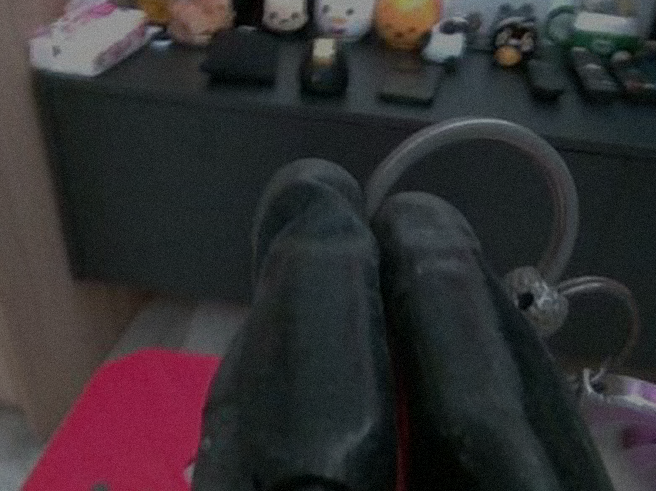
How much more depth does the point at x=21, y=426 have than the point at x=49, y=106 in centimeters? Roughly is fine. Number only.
18
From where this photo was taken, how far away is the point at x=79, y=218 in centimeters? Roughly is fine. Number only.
105
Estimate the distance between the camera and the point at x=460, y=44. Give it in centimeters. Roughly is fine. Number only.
103
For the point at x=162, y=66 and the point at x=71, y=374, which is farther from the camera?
point at x=71, y=374
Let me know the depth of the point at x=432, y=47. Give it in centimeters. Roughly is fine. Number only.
104
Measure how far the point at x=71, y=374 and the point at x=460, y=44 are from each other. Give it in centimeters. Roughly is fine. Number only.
83
